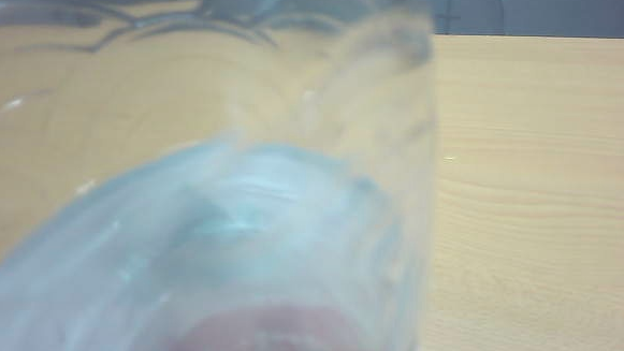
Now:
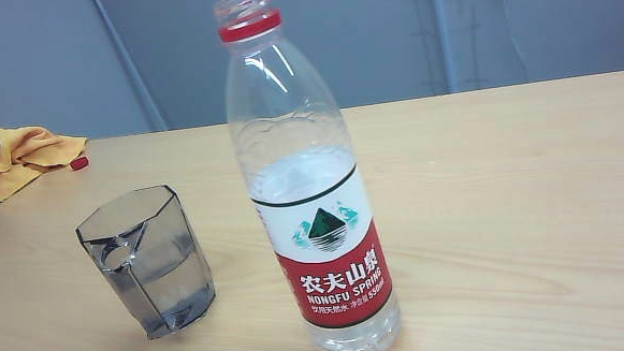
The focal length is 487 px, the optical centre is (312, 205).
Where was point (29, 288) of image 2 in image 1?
out of view
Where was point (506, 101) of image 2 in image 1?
[559, 64]
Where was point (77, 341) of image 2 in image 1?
out of view
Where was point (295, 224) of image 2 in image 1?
out of view
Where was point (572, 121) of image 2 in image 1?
out of view
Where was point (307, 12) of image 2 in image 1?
out of view
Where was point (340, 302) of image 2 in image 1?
out of view
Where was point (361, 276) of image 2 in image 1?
out of view
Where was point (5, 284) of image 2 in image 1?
out of view
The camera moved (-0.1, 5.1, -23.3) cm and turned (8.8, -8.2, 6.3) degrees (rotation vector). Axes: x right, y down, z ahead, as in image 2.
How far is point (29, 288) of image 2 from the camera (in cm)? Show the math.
Match in image 1: out of view, so can't triangulate
Depth by eye ≈ 56.5 cm
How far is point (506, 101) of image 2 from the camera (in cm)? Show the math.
Match in image 1: (559, 64)
Lens distortion: small
Without the rotation = (559, 64) rotated by (-8.8, 8.2, -6.3) degrees = (628, 103)
Shift in x = 628 − 506 = 122 px
Pixels from centre = 628 − 312 = 316 px
Depth = (focal length × move right − pixels from centre × move ahead) ÷ shift = (487 × (-0.1) − 316 × (-23.3)) ÷ 122 = (-48.7 − (-7362.8)) ÷ 122 = 7314.1 ÷ 122 = 60.0 cm
